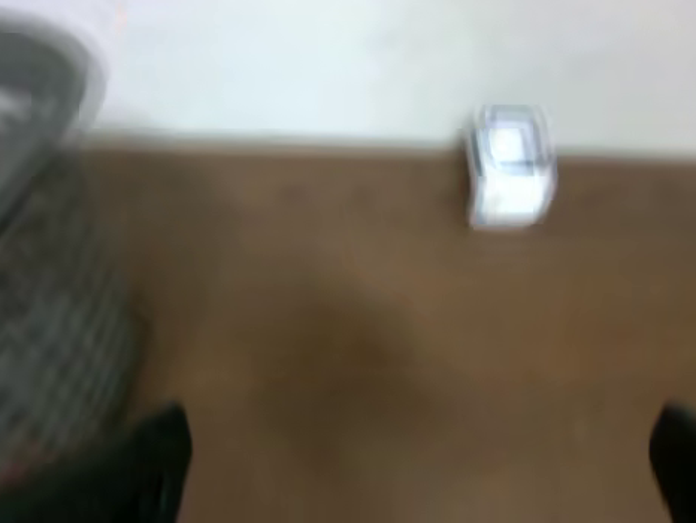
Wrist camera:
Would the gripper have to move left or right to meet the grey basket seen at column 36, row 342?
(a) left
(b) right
a

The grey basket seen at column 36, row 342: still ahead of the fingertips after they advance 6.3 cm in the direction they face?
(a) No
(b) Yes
b

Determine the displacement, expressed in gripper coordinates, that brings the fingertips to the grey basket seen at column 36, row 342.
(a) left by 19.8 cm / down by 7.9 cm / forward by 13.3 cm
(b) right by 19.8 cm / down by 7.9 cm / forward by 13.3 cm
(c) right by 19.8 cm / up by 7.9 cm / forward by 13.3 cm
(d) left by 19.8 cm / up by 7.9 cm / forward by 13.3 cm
a

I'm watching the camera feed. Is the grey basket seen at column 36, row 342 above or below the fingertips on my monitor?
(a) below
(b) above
b

